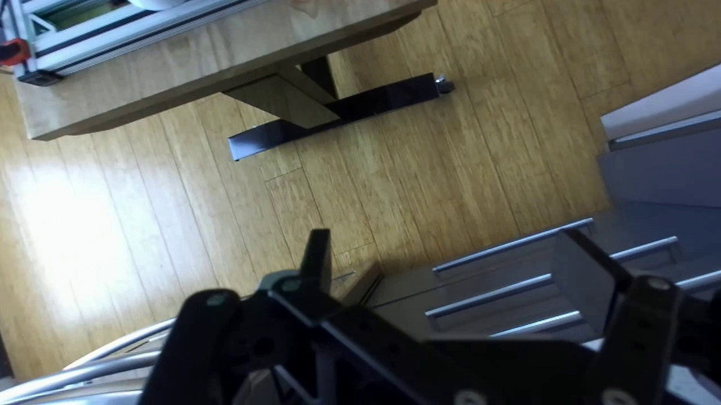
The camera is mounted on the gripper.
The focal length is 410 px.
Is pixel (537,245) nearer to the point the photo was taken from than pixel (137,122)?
Yep.
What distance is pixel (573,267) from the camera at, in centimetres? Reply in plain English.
The range from the camera to pixel (573,267) is 14.6 centimetres.
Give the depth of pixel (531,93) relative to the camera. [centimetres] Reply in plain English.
Relative to the camera, pixel (531,93) sits at a depth of 124.1 centimetres.
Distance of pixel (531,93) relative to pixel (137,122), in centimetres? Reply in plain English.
The Euclidean distance from pixel (137,122) to pixel (531,93) measures 131.6 centimetres.
